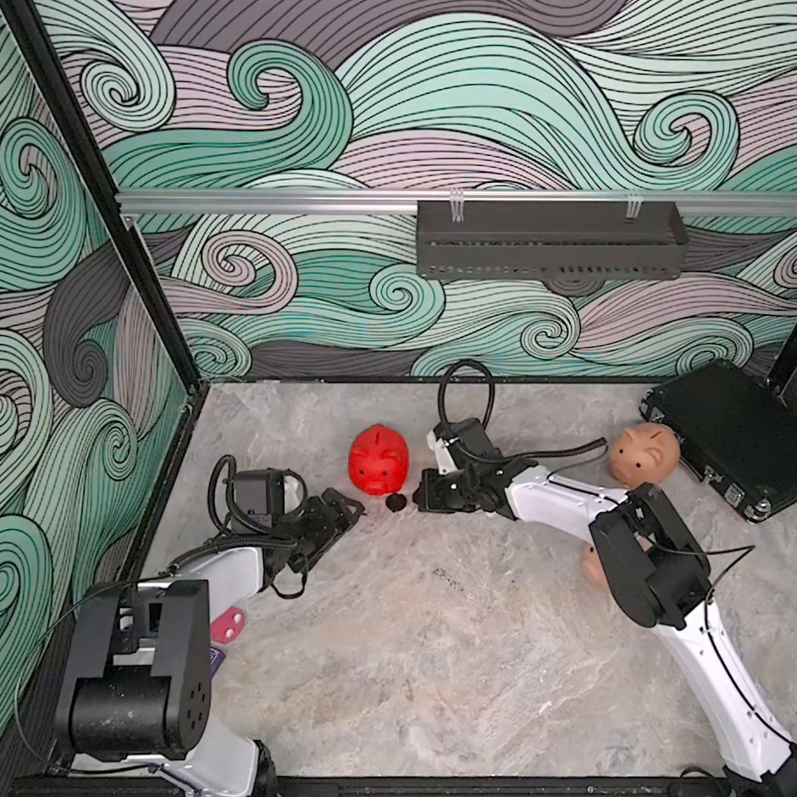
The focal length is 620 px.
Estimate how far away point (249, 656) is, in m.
0.883
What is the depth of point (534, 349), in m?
1.241
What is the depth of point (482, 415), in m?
1.185
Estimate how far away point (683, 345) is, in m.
1.224
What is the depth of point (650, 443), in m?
1.013
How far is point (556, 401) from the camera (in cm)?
120.9
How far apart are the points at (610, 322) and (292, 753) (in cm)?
89.4
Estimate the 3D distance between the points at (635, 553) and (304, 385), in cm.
81.4
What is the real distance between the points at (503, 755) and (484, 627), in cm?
17.5
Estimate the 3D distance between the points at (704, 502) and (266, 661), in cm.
74.8
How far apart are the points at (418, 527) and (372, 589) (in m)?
0.128
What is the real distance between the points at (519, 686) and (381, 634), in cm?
21.2
